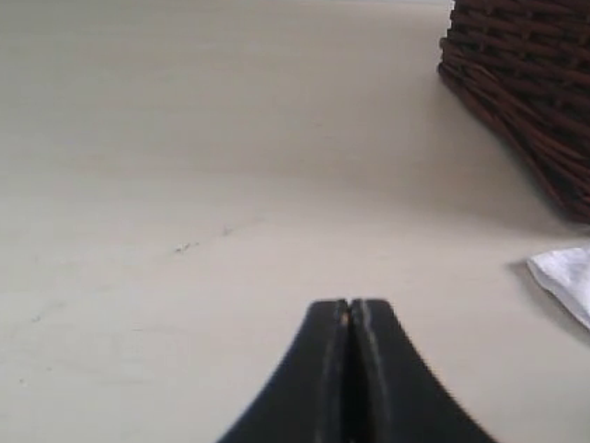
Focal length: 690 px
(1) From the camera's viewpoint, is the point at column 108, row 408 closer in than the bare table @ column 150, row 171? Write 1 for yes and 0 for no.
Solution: 1
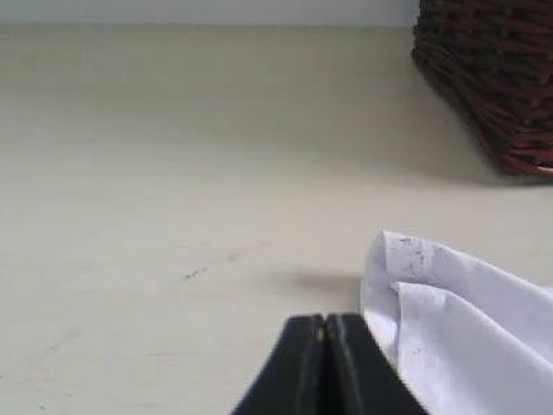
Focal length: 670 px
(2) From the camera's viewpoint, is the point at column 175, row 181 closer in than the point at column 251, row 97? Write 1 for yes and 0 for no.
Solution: 1
